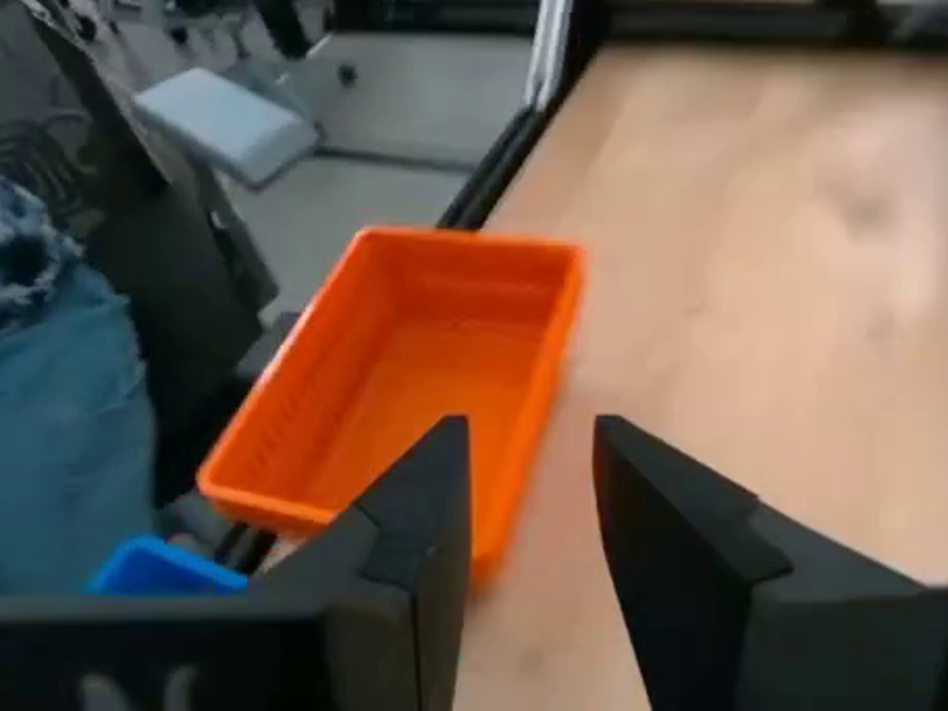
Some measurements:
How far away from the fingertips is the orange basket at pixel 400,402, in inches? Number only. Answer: 8.8
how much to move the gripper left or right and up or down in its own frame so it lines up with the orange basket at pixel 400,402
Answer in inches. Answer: 1.9 left / 3.5 down
